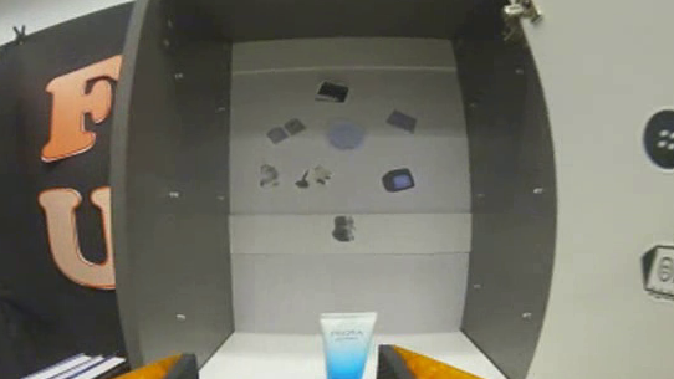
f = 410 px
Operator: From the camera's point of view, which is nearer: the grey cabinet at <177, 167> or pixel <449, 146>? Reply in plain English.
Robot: The grey cabinet at <177, 167> is closest.
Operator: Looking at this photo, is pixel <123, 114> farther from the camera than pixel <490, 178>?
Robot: No
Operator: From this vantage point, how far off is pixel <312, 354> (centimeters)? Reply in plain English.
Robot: 59 centimeters or so.
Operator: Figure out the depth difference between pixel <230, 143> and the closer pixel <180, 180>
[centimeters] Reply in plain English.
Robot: Something like 20 centimeters.
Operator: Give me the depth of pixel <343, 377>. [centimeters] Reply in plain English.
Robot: 42 centimeters, roughly.
